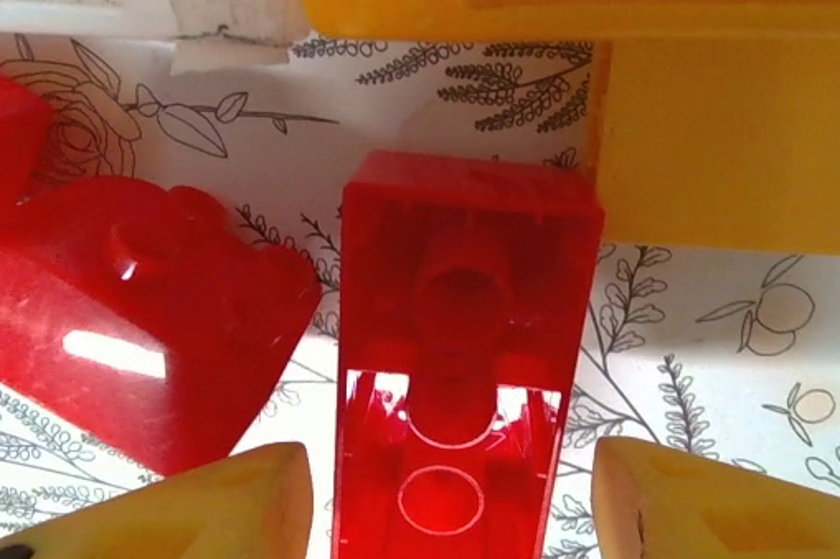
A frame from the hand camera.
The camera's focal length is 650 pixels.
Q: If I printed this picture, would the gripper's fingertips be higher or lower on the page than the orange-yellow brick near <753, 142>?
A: Lower.
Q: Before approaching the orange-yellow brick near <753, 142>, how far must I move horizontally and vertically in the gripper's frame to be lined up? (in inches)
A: 1.5in right, then 1.8in up.
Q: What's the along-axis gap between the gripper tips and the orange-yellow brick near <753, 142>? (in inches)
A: Approx. 0.3in.
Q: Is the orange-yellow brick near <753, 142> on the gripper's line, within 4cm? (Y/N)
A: N.
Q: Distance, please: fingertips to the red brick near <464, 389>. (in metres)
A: Roughly 0.014m.
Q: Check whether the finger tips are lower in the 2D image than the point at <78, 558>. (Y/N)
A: N.
